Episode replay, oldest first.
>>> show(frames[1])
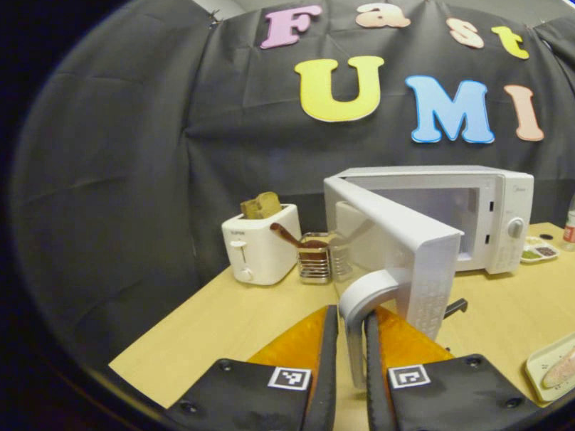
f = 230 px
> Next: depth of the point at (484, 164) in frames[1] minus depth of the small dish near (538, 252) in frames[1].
approximately 27.4 cm
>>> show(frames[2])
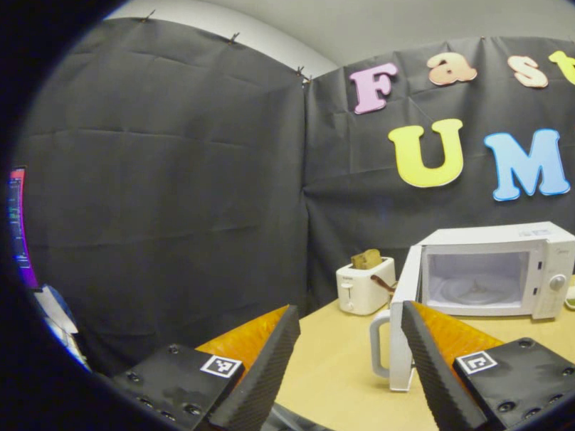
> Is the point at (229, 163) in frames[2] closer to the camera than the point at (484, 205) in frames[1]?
no
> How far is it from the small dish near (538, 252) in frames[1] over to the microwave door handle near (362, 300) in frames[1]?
approximately 69.1 cm
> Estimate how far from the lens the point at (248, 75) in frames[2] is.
approximately 107.7 cm
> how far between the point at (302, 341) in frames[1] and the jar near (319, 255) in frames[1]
approximately 43.2 cm
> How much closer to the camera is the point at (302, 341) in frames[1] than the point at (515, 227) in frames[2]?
33.2 cm
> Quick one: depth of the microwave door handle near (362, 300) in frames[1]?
approximately 12.0 cm
